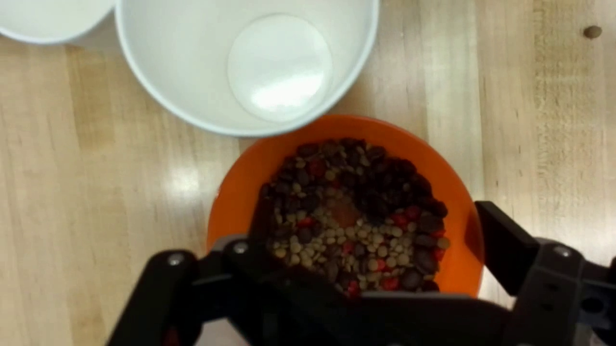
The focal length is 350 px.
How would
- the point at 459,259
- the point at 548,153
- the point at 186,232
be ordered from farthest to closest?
the point at 186,232
the point at 548,153
the point at 459,259

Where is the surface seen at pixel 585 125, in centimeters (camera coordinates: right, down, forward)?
(13.7, -2.4, 17.5)

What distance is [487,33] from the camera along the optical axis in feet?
0.583

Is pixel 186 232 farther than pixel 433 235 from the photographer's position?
Yes

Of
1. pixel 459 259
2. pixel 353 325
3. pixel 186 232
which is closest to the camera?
pixel 353 325

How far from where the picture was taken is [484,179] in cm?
18.3

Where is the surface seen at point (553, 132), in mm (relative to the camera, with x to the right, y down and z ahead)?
(123, -21, 178)

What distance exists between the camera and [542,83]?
0.176m

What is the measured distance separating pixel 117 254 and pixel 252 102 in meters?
0.139

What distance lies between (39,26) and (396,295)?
15.1 centimetres

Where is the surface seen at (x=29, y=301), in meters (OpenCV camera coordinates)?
(-0.193, 0.089, 0.244)

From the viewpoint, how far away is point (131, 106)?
214 mm

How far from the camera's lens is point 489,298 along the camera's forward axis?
0.619 feet

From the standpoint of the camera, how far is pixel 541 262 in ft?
0.353

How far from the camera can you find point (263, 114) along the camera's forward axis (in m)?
0.178

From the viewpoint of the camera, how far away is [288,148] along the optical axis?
0.596 feet

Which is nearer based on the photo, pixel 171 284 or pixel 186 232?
pixel 171 284

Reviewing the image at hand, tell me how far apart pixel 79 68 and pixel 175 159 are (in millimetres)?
83

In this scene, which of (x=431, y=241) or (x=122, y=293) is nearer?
(x=431, y=241)

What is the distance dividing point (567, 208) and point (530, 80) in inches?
2.66

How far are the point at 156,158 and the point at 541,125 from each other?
0.702 feet

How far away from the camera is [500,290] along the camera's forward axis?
188 millimetres

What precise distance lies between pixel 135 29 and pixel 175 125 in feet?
0.334
